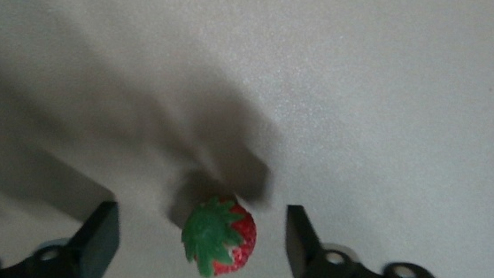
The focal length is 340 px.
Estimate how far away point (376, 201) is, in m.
0.173
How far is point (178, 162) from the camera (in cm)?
14.7
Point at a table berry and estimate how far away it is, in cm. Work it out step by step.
Location: (219, 236)
Edge pixels: (192, 211), (244, 264)
Span in the image = √((244 - 192)² + (264 - 211)²) = 74 px
True span ≈ 2.9 cm
Depth = focal length · true span / span in the image = 340 · 2.9 / 74 = 13.3 cm
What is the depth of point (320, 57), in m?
0.144
